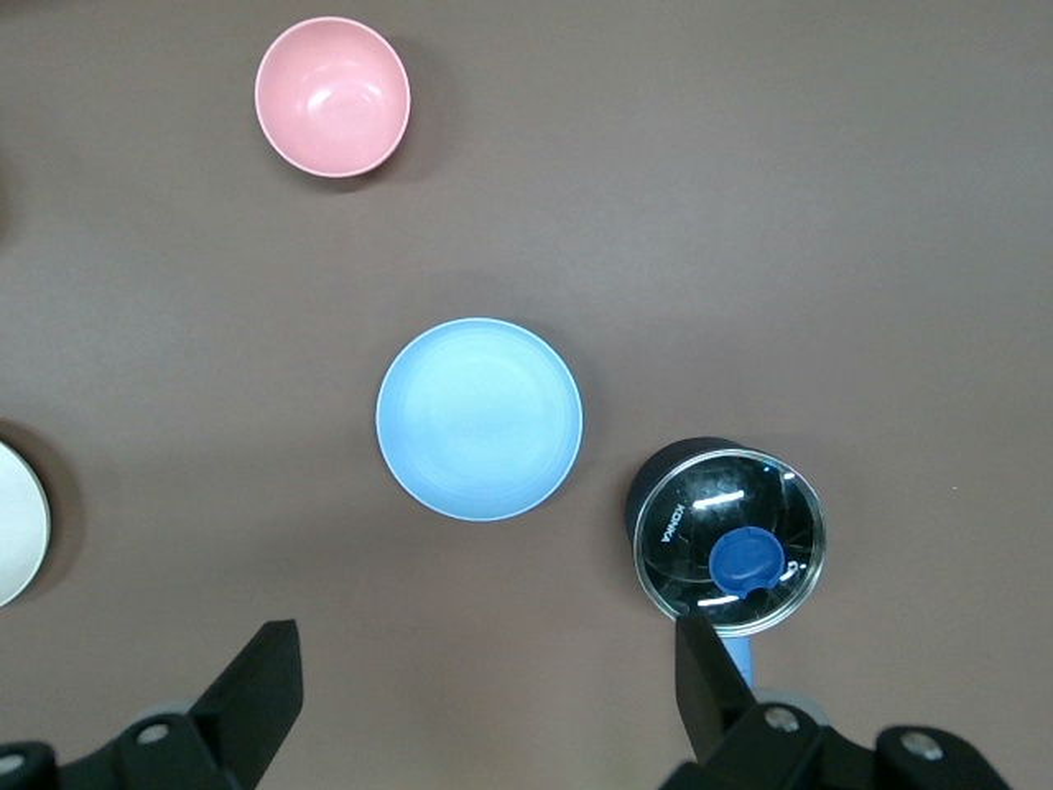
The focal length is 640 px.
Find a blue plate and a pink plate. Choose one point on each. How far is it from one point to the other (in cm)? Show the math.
Blue plate: at (477, 404), depth ≈ 64.0 cm
Pink plate: at (331, 78), depth ≈ 59.9 cm
Difference across the image ≈ 33.8 cm
Depth difference = 64.0 - 59.9 = 4.1 cm
Distance = √(difference across the image² + depth difference²) = √(33.8² + 4.1²) = 34.0 cm
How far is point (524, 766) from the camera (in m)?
0.684
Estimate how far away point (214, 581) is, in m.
0.662
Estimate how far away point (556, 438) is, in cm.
63.8
